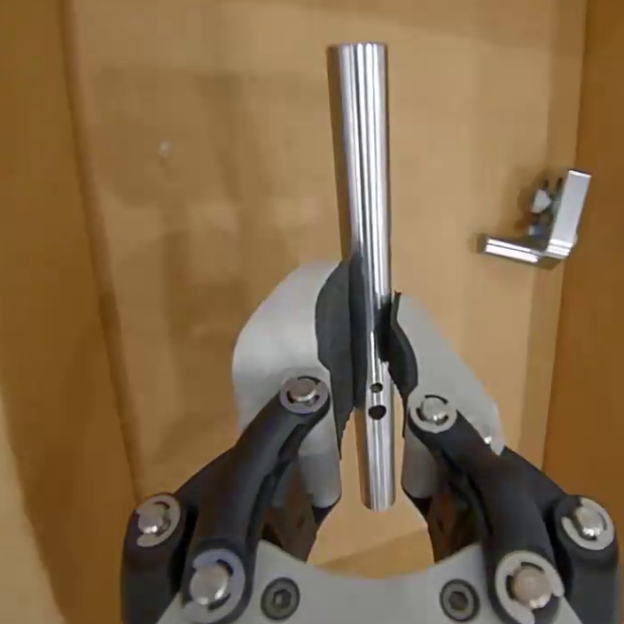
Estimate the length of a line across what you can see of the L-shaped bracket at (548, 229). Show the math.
Actual span ≈ 2.7 cm
Endpoints: (530, 208), (569, 254)
Apparent span = √((569 - 530)² + (254 - 208)²) = 60 px
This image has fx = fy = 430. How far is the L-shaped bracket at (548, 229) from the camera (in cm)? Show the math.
Distance from the camera = focal length × actual span / apparent span = 430 × 2.7 / 60 = 19.4 cm
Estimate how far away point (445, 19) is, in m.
0.154
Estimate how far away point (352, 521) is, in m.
0.195
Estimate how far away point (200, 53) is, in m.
0.127
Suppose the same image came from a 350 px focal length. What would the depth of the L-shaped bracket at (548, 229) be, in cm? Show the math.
Distance from the camera = focal length × actual span / apparent span = 350 × 2.7 / 60 = 15.8 cm
